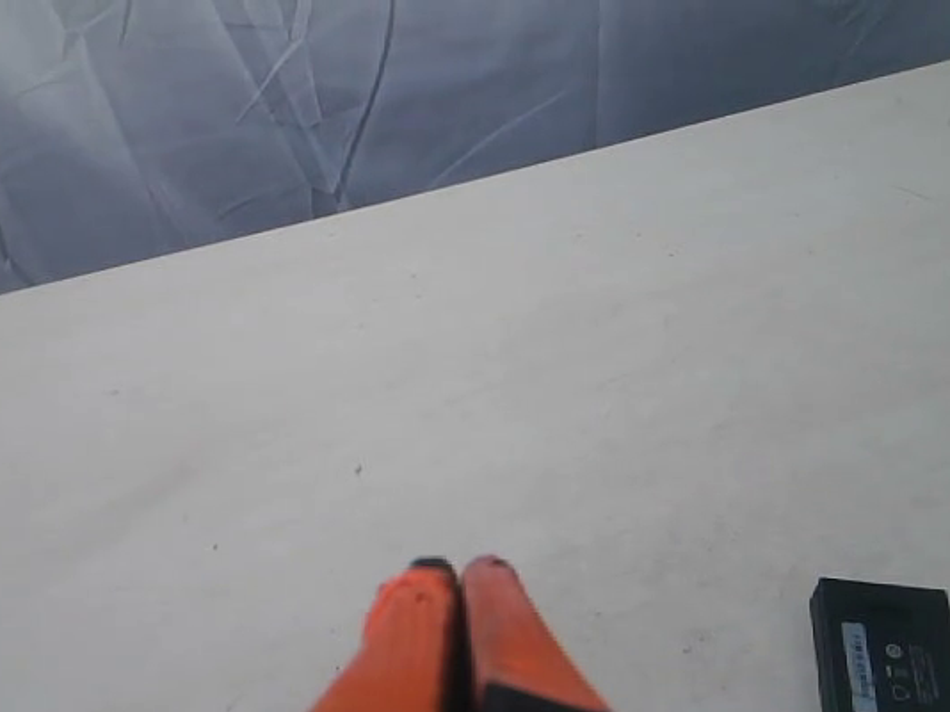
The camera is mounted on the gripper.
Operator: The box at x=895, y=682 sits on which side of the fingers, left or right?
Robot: right
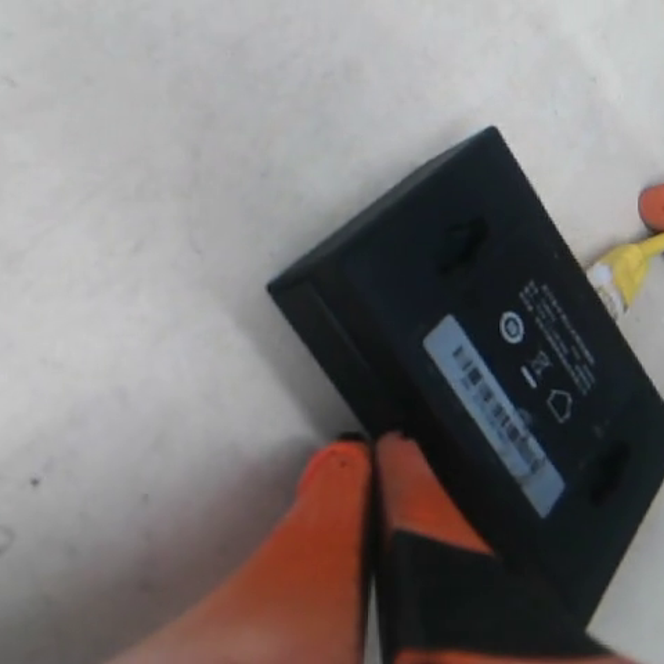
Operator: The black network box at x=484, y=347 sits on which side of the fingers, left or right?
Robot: right
